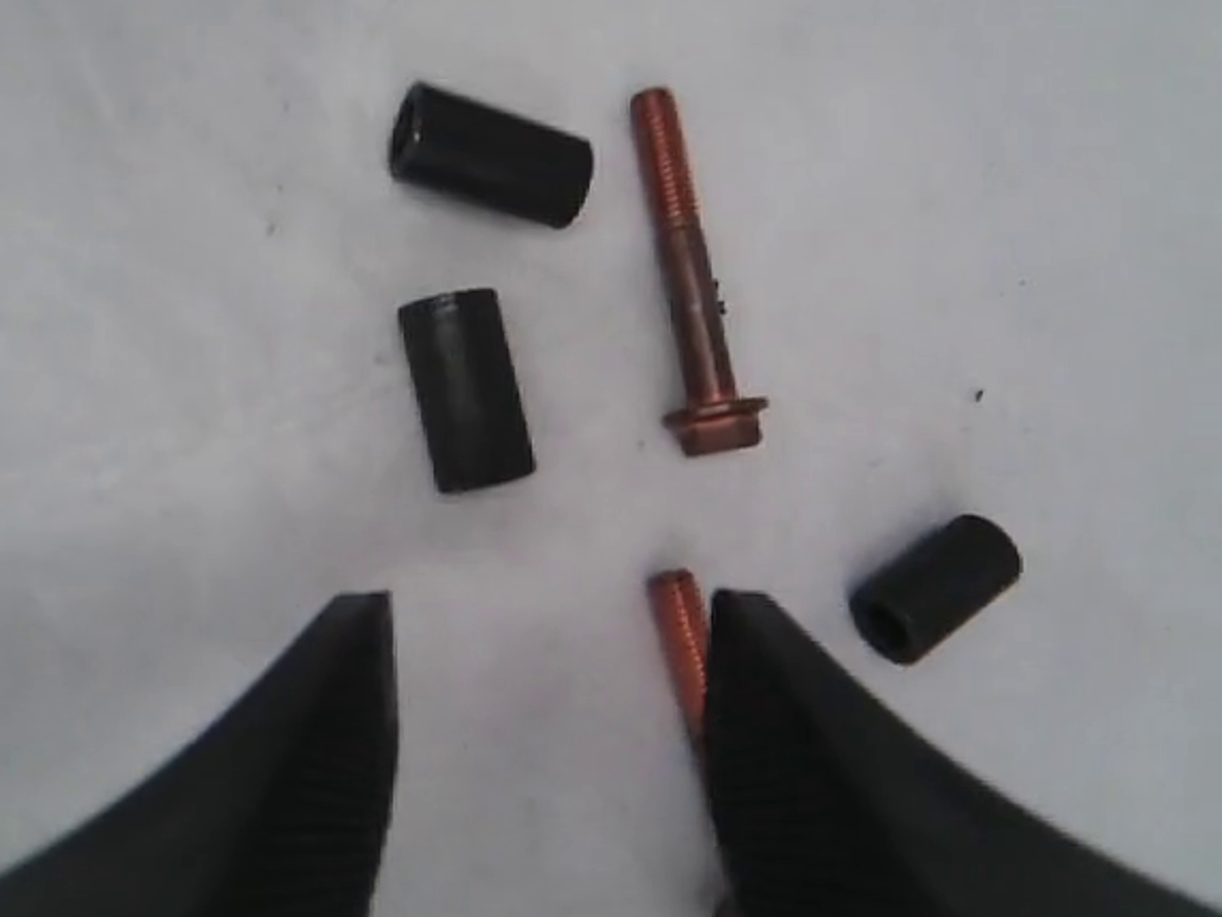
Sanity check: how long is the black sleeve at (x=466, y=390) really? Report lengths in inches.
1.3 in.
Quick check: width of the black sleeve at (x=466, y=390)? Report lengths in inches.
0.7 in.
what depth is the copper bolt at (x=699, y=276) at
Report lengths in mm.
194 mm.
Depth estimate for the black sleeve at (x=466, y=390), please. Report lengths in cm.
17.0 cm.
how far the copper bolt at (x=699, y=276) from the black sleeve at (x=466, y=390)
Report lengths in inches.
2.0 in.
